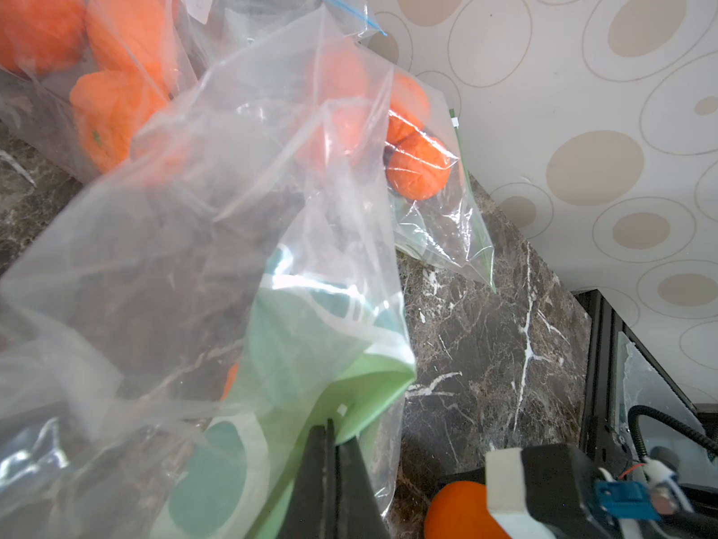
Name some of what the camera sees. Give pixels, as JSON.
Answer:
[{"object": "green zip strip", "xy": [369, 401]}]

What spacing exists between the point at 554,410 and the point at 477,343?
5.30 inches

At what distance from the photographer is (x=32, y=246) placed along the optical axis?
169mm

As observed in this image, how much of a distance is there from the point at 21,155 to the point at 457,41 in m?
0.509

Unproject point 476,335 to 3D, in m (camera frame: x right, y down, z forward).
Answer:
(0.134, 0.072, 0.363)

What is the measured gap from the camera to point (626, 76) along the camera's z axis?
0.392m

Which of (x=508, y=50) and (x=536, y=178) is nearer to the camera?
(x=508, y=50)

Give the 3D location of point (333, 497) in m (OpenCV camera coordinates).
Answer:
(-0.006, 0.048, 0.068)

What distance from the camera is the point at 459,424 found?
12.12 inches

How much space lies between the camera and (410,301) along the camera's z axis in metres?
0.328

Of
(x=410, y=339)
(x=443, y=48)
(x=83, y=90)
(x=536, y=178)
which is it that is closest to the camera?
(x=83, y=90)

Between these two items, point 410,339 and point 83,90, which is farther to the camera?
point 410,339

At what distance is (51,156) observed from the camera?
19.1cm

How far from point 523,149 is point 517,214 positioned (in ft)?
0.352

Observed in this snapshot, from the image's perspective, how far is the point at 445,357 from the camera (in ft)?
1.072

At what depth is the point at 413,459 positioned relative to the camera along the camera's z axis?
0.268 metres

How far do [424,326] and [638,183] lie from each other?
37.1 cm

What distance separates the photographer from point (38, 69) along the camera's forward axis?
0.537 feet
